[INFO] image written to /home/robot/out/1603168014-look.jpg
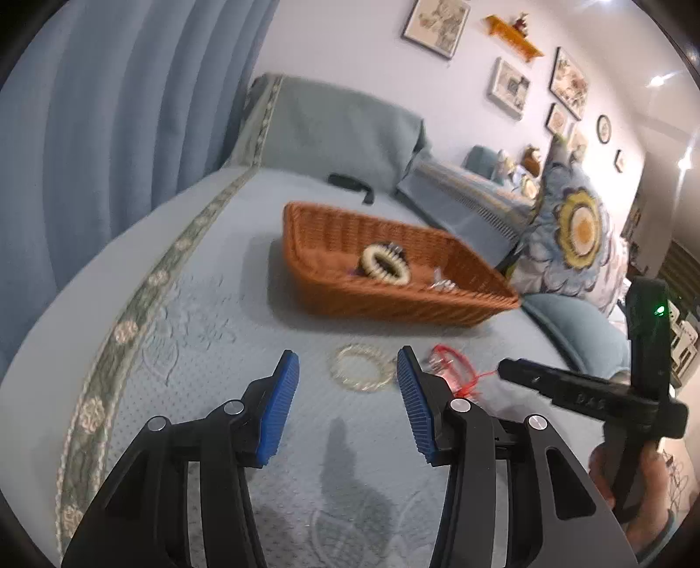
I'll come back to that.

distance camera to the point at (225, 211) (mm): 435
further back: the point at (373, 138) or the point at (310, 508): point at (373, 138)
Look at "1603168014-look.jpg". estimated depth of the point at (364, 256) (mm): 264
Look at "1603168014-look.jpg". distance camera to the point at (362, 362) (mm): 226
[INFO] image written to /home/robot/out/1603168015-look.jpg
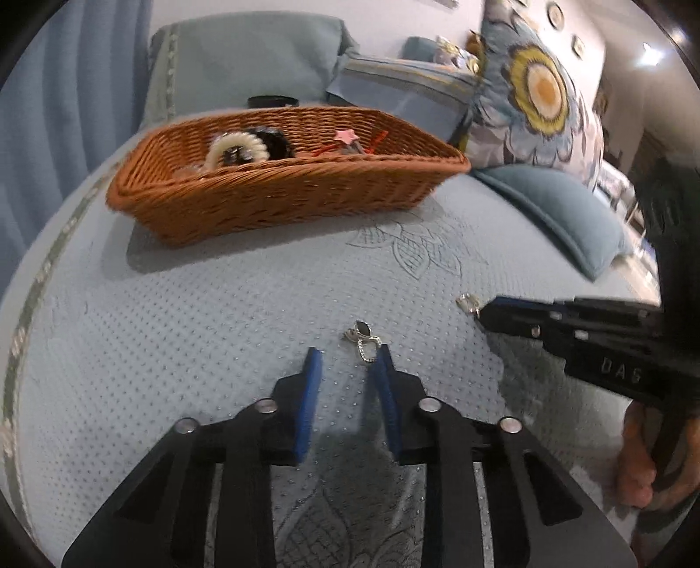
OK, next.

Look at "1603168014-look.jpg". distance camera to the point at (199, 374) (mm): 165
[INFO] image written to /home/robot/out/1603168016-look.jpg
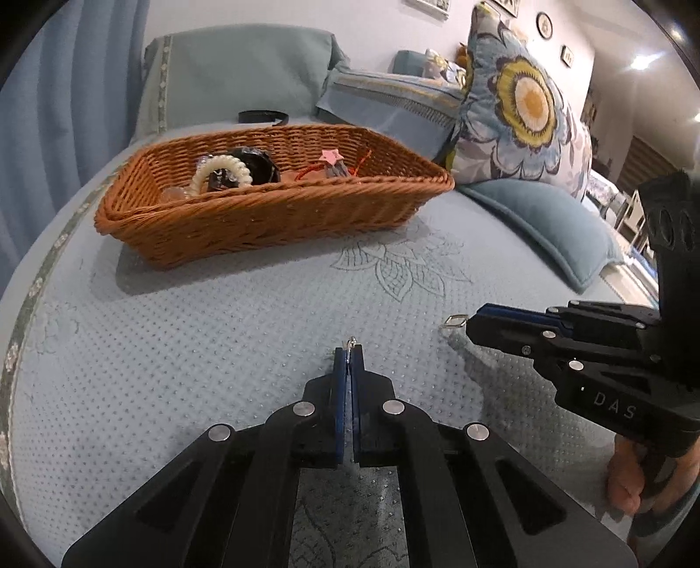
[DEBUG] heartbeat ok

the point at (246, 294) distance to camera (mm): 163
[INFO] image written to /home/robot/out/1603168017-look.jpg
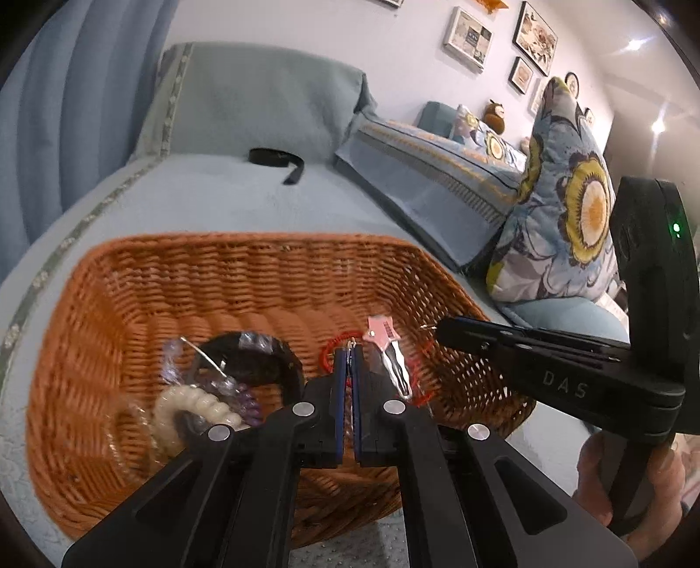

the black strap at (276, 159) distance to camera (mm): 744
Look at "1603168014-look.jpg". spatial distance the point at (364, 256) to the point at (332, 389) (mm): 132
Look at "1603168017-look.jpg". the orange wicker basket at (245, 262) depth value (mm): 191
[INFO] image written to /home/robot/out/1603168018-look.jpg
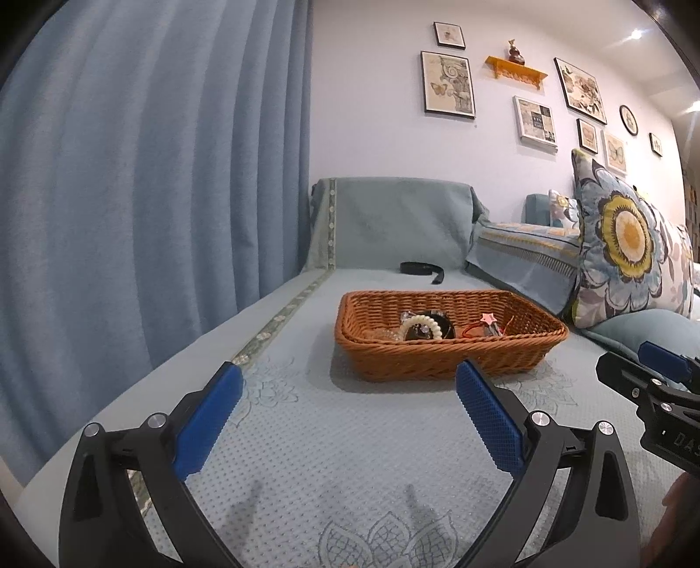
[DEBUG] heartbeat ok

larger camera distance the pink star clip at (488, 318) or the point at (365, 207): point at (365, 207)
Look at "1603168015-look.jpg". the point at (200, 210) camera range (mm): 143
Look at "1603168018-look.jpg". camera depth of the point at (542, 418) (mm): 61
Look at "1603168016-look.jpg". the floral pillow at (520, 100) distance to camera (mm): 304
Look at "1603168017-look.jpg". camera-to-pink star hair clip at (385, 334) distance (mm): 162
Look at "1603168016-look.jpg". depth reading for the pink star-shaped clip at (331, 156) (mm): 234
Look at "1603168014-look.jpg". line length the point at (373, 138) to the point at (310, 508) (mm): 1223
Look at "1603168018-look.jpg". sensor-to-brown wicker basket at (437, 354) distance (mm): 254
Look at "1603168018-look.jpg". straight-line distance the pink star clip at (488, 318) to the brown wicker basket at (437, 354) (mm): 126
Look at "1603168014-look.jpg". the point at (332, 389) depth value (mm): 193
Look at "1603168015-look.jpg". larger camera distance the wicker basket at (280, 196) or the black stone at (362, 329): wicker basket
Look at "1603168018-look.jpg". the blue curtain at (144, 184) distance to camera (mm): 354
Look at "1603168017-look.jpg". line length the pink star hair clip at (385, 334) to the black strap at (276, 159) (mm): 765
